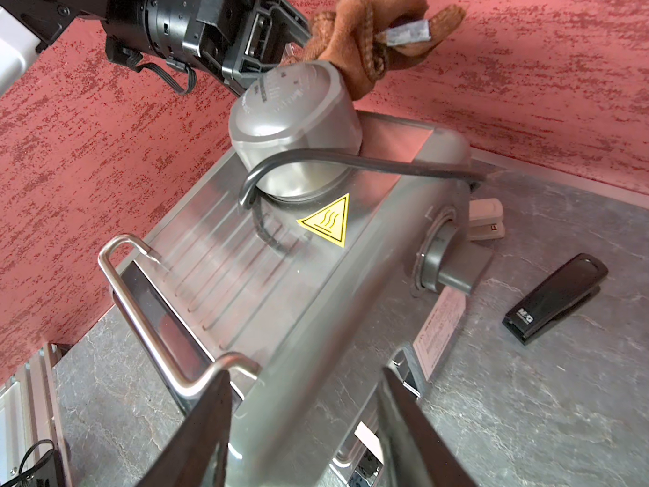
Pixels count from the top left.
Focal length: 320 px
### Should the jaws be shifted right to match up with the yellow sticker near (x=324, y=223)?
Yes

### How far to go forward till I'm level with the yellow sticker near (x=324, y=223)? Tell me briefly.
Approximately 9.0 centimetres.

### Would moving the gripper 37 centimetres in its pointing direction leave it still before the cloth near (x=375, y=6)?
No

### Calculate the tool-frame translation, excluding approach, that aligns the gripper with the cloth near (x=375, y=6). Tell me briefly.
Move 4.6 centimetres to the right and 10.6 centimetres up.

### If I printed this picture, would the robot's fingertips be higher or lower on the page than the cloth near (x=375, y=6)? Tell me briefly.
The robot's fingertips are lower in the picture.

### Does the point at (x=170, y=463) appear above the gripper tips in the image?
No.

